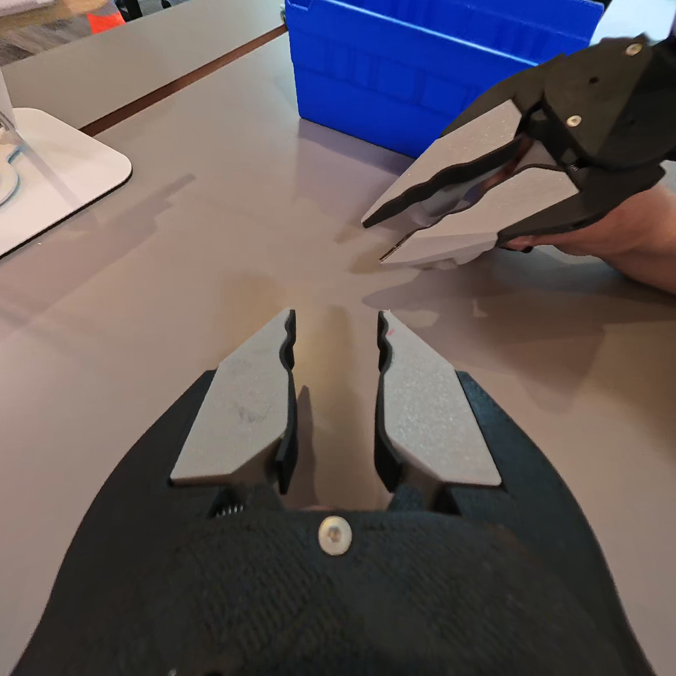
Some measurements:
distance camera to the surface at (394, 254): 17.3 cm.
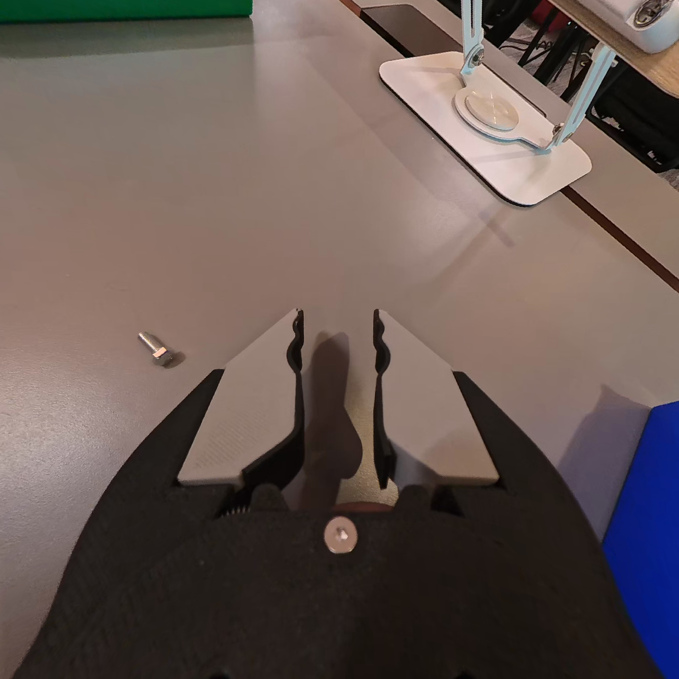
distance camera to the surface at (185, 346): 15.5 cm.
